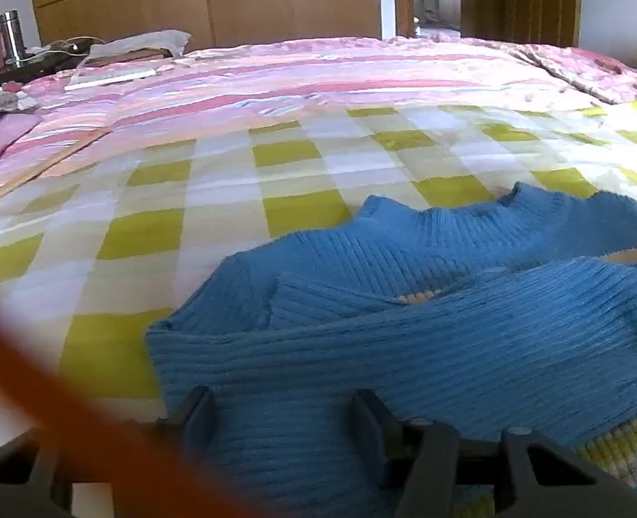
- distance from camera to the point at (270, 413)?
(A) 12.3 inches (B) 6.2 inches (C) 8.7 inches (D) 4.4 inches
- (B) 6.2 inches
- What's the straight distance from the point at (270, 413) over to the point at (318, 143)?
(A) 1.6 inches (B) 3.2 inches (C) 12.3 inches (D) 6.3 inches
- (C) 12.3 inches
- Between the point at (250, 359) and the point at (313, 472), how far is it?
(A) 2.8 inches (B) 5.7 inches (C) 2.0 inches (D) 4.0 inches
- (C) 2.0 inches
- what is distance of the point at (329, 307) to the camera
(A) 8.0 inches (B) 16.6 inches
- (A) 8.0 inches
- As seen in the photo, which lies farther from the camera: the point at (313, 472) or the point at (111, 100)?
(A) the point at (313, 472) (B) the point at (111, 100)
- (B) the point at (111, 100)
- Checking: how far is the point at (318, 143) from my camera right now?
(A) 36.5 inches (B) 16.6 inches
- (B) 16.6 inches
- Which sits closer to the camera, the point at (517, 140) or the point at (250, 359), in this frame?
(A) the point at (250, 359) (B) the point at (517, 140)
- (A) the point at (250, 359)
